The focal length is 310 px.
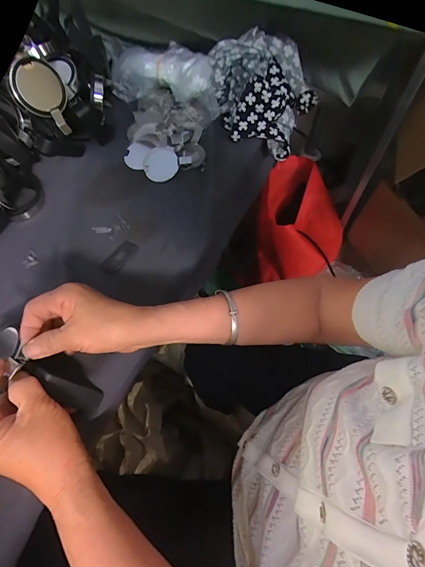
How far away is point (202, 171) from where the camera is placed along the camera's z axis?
482 mm

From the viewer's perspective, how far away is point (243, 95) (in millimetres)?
487

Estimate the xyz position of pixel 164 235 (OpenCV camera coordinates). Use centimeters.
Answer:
(-6.5, -6.5, 41.9)

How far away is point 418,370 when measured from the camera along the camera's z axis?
0.205m

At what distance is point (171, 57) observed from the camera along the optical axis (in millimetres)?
531

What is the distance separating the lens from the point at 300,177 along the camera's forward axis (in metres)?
0.821

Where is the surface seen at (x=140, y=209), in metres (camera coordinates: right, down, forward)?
(-0.104, -0.107, 0.445)

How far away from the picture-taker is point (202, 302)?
1.032ft

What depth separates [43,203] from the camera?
45.8 centimetres

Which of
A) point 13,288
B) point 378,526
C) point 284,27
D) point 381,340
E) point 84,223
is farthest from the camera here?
point 284,27

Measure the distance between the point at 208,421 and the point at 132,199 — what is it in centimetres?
44.2

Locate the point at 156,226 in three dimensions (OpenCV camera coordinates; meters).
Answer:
(-0.078, -0.079, 0.427)

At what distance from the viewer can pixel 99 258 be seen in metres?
0.399

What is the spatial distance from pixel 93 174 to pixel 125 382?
32.6cm

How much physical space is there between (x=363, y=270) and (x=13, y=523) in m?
0.927

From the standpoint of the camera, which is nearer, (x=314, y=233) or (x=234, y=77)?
(x=234, y=77)

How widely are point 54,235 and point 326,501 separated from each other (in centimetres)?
42.2

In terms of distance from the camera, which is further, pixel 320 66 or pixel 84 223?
pixel 320 66

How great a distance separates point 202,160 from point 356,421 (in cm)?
42.3

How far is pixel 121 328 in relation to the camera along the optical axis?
0.927ft

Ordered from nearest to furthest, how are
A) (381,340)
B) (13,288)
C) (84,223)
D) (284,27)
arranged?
(381,340) < (13,288) < (84,223) < (284,27)

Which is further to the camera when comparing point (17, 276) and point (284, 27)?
point (284, 27)

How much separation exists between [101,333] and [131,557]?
0.170 m
